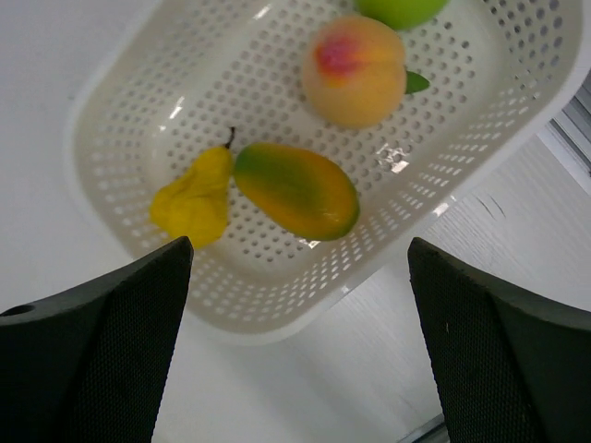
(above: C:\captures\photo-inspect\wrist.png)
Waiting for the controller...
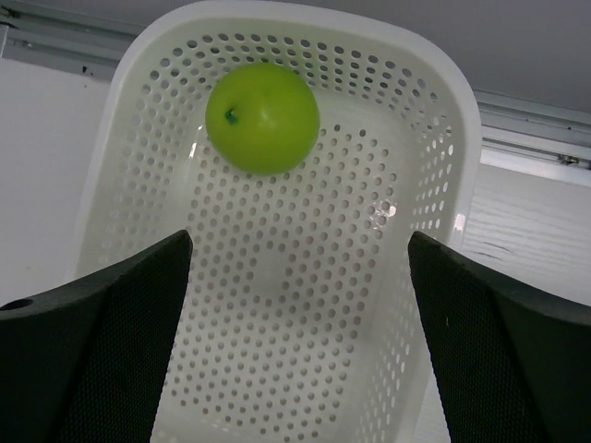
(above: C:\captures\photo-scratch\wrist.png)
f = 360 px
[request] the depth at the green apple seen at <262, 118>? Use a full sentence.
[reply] In camera coordinates, the green apple seen at <262, 118> has a depth of 23.4 cm.
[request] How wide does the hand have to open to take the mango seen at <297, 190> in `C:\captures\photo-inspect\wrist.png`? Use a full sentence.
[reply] The real width of the mango seen at <297, 190> in `C:\captures\photo-inspect\wrist.png` is roughly 6.1 cm.
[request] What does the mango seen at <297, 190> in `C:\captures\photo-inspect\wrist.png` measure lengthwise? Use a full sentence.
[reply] Physically, the mango seen at <297, 190> in `C:\captures\photo-inspect\wrist.png` is about 10.8 cm in length.
